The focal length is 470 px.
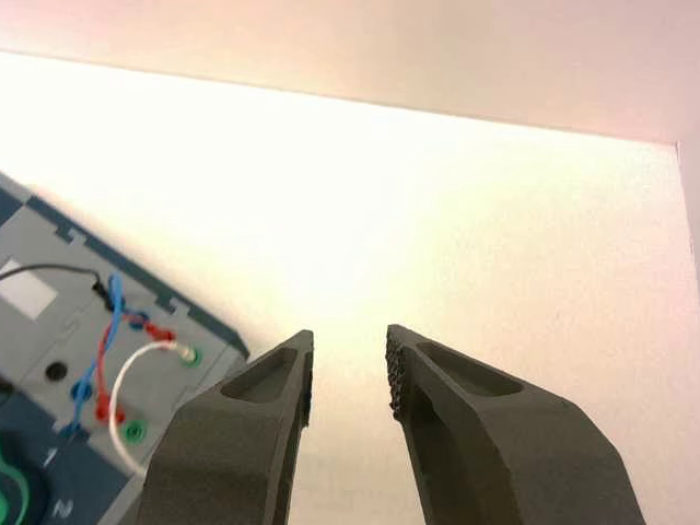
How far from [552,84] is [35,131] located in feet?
1.730

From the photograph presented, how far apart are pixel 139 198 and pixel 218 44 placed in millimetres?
176

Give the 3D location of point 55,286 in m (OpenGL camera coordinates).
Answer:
(-0.211, -0.017, -0.321)

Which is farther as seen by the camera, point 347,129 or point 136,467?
point 347,129

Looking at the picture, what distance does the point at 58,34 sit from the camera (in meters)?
0.475

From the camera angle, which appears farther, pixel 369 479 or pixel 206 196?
pixel 206 196

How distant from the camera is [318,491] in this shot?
0.358 m

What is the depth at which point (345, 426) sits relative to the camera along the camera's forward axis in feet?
1.241

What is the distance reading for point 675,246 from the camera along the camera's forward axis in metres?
0.462

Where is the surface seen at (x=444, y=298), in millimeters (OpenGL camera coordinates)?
(85, -32, -426)

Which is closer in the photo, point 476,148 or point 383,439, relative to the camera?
point 383,439

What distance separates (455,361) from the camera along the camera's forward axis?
0.360 feet

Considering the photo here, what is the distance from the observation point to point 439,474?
0.356 ft

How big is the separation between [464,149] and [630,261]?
0.628ft

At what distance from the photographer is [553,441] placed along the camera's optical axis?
0.075 metres

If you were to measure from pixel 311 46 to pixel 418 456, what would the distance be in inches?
16.81

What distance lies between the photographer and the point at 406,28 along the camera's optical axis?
0.422 metres

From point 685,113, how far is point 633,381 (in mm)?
270

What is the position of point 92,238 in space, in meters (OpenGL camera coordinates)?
(-0.193, 0.018, -0.336)

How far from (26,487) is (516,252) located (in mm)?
416

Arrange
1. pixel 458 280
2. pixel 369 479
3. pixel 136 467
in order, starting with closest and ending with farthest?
pixel 136 467, pixel 369 479, pixel 458 280

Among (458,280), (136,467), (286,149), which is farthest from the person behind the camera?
(286,149)

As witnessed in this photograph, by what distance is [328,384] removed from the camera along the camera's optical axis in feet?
1.279
